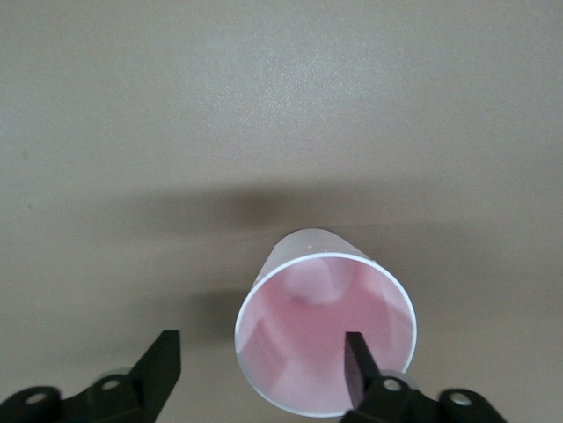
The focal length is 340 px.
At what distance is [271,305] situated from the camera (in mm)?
196

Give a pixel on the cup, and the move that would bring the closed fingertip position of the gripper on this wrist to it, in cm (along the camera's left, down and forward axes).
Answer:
(303, 308), offset (-2.2, -0.3, 5.1)

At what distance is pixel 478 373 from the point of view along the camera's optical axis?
0.239 metres

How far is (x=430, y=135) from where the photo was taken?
0.679ft

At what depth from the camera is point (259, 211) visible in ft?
0.702

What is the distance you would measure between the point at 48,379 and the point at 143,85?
20.9 cm

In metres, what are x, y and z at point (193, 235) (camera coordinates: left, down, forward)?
(0.057, 0.013, 0.216)

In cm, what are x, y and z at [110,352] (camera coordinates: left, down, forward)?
(11.9, 9.4, 23.1)

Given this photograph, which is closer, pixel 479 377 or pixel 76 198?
pixel 76 198

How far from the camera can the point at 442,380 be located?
0.240 m

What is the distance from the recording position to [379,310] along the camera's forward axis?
0.553 ft

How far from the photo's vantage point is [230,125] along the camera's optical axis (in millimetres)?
204

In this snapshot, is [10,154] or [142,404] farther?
[10,154]

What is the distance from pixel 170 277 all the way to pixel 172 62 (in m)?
0.132

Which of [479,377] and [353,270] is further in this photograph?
[479,377]

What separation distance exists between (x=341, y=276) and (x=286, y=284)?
1.42 inches

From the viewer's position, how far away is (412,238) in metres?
0.219

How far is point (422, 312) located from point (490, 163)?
106 mm
